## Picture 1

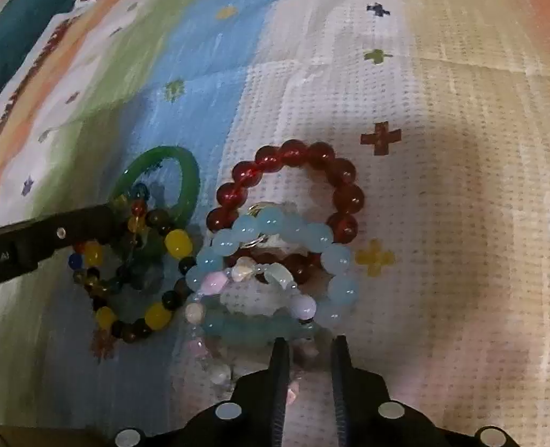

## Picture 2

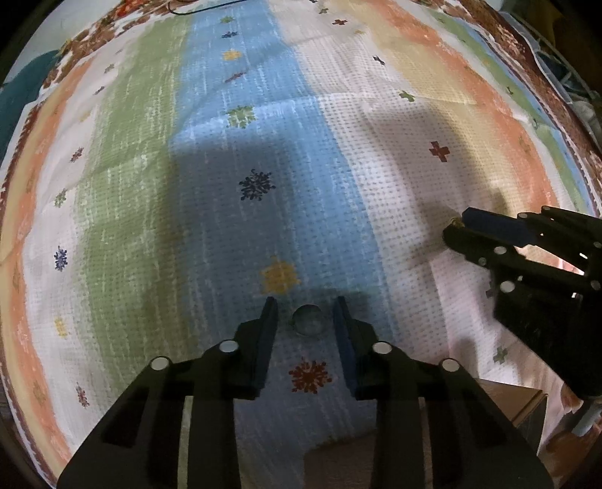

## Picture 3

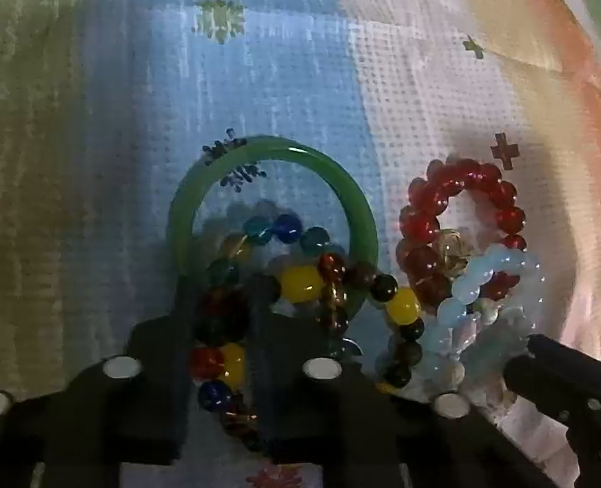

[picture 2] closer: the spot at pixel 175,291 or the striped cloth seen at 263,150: the spot at pixel 175,291
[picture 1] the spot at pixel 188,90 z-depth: 217 millimetres
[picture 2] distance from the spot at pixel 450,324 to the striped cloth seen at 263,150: 168 millimetres
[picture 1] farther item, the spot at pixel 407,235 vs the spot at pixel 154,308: the spot at pixel 154,308
